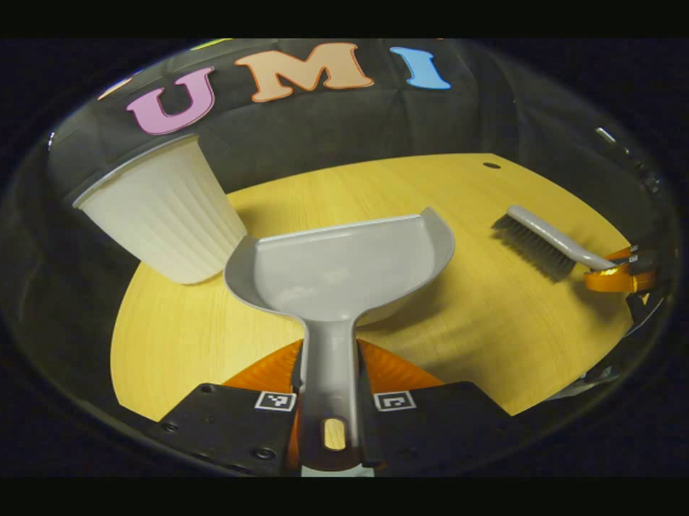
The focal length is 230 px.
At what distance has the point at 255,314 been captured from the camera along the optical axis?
0.253 meters

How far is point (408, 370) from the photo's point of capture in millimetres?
93

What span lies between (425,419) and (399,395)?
17mm

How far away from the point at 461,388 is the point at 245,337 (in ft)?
0.745

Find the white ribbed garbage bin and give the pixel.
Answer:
(162, 212)

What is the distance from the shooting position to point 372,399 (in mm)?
68

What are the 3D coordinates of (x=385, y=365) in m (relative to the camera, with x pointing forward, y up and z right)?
(0.100, -0.060, 0.021)

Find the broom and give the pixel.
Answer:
[539, 239]

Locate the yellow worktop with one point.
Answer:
(492, 322)

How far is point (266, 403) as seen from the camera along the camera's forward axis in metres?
0.061

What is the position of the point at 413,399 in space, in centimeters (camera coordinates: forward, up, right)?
(6.5, -5.7, 2.5)

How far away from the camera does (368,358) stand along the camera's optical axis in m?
0.107

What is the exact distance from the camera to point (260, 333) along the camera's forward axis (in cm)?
22.9

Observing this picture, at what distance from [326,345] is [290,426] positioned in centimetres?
7.2

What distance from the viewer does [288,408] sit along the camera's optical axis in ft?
0.197

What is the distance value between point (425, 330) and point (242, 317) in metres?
0.208

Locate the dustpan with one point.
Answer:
(342, 269)

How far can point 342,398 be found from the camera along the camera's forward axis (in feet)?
0.293
